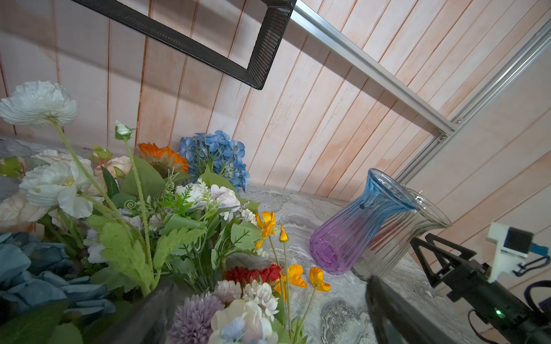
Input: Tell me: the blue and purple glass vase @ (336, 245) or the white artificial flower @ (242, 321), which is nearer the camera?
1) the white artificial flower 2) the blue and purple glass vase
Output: 1
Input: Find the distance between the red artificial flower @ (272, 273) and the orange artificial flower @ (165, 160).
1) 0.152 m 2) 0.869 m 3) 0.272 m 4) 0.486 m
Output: 3
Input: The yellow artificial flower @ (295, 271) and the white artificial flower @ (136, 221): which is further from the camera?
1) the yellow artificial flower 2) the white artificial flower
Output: 1
